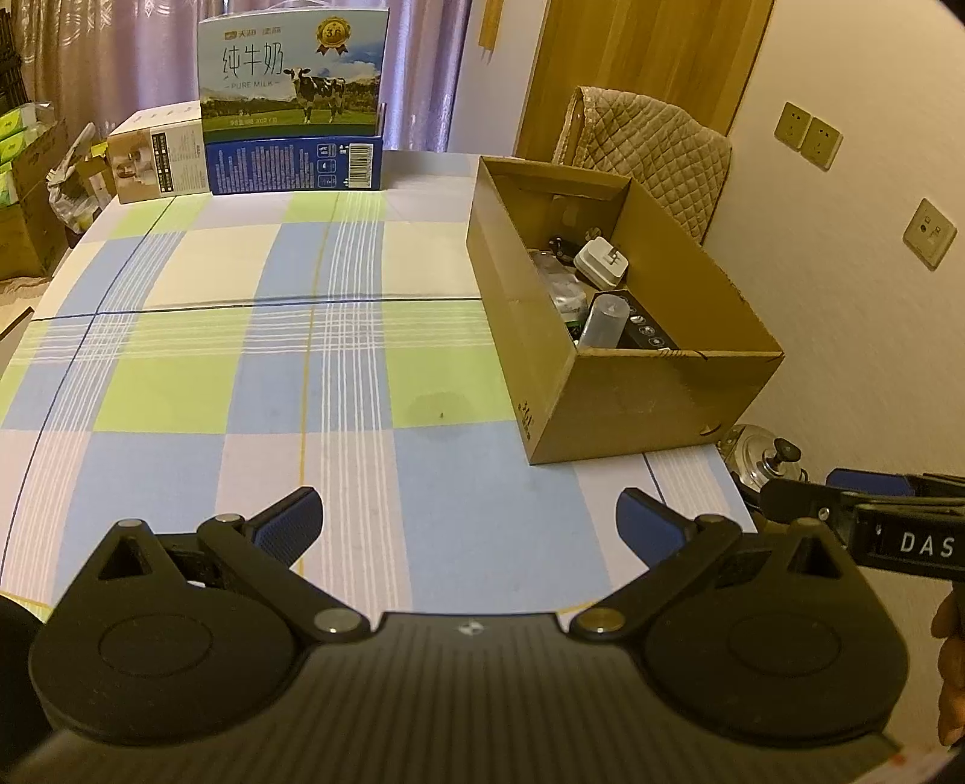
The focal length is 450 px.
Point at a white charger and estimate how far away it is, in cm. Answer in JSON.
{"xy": [601, 262], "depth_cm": 54.1}
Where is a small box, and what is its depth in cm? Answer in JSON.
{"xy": [155, 151], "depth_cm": 51.7}
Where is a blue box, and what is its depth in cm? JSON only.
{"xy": [313, 161], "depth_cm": 60.3}
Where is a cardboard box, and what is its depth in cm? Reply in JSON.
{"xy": [581, 404], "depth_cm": 31.9}
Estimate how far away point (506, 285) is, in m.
0.41
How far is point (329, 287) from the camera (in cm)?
49.3
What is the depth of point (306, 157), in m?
0.59
